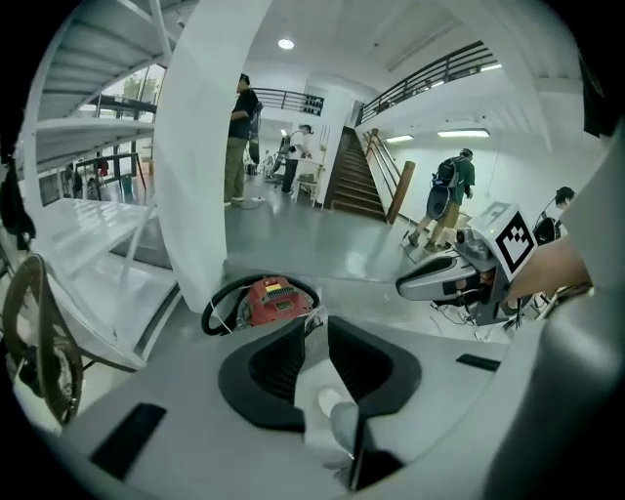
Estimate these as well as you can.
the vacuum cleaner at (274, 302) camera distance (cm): 54.7
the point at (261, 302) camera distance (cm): 53.2
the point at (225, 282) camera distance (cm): 88.3
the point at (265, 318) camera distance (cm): 48.2
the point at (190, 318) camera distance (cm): 70.1
